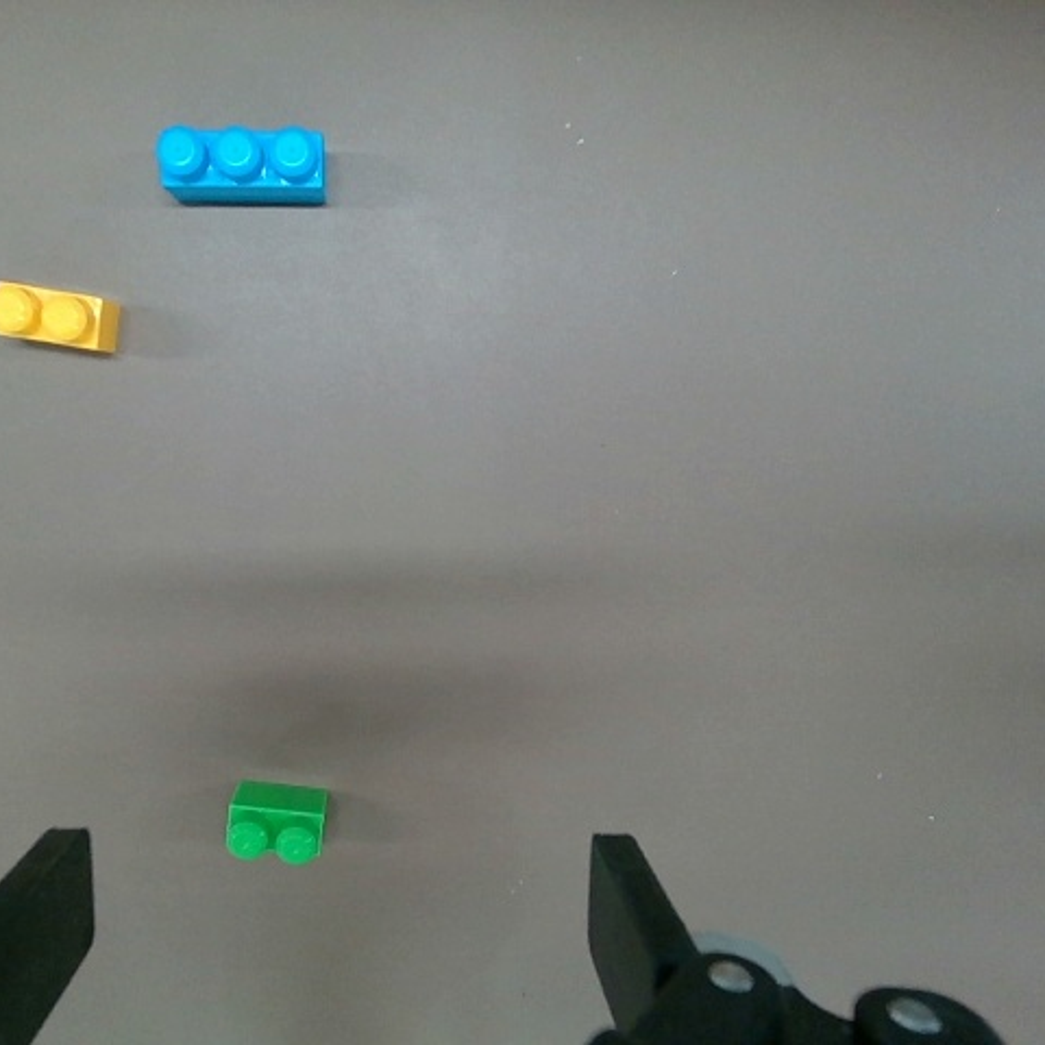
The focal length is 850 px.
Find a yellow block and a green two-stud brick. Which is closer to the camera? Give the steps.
Yellow block: pixel (55, 321), depth ≈ 48.7 cm
Green two-stud brick: pixel (279, 819), depth ≈ 56.0 cm
Depths: 48.7 < 56.0
Closer to the camera: yellow block
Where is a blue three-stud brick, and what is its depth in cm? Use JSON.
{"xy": [242, 166], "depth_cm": 47.1}
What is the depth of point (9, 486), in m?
0.55
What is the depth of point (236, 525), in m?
0.56
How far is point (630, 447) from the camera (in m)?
0.56
